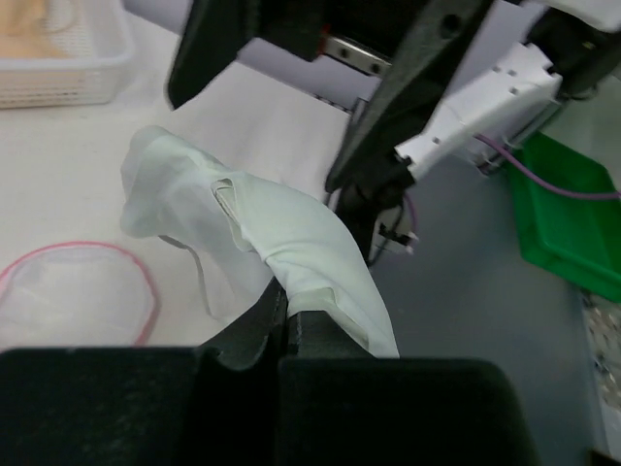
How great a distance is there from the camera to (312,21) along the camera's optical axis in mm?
200

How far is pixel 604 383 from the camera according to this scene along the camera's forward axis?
0.60 meters

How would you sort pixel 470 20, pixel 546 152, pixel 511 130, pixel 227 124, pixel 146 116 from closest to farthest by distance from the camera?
pixel 470 20, pixel 146 116, pixel 227 124, pixel 511 130, pixel 546 152

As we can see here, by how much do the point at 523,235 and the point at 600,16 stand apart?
0.40 m

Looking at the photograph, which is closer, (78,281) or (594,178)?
(78,281)

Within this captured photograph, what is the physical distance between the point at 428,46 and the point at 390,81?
0.02 meters

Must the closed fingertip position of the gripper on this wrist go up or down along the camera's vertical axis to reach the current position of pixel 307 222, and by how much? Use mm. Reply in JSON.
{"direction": "up", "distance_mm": 22}

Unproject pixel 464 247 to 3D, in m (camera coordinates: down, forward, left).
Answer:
(0.020, 0.662, -0.271)

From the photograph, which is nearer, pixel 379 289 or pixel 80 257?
pixel 80 257

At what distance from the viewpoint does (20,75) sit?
0.45 meters

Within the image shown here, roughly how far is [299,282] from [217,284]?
388mm

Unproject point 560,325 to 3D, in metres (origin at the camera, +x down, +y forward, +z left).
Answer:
(0.153, 0.639, -0.428)

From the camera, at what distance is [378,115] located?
0.15 m

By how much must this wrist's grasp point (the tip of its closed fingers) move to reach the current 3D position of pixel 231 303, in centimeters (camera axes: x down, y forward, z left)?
(6.8, 33.0, 9.2)

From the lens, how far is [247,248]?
0.13 m

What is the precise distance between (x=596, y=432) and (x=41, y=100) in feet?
3.04

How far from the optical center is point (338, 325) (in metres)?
0.09

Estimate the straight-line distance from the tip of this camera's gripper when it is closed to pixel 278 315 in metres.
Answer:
0.05

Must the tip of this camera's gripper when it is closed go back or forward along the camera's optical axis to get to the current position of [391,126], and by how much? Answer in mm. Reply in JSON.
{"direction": "forward", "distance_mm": 21}

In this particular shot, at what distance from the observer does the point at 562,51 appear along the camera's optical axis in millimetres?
411

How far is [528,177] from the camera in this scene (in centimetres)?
70.4

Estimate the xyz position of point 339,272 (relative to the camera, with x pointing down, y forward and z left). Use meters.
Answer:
(0.012, 0.126, -0.010)

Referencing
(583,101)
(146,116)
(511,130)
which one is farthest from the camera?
(583,101)

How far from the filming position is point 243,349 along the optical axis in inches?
3.02

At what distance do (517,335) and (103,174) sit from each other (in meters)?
0.66

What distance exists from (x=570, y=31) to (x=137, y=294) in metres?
0.57

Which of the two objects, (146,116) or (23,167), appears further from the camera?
(146,116)
